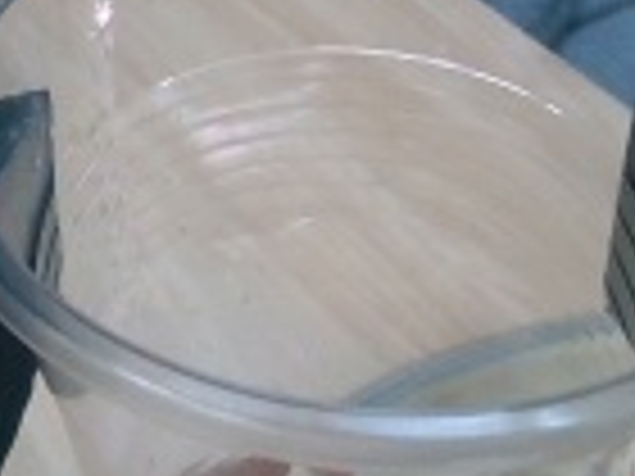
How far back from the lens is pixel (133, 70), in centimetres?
11.7 cm.
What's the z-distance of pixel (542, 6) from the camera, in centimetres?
12.1 cm.
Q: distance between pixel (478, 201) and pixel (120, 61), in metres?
0.057 m.
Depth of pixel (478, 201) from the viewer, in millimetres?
144 mm.
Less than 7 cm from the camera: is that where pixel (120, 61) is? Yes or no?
No.
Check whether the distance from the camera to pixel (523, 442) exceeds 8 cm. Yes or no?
No.
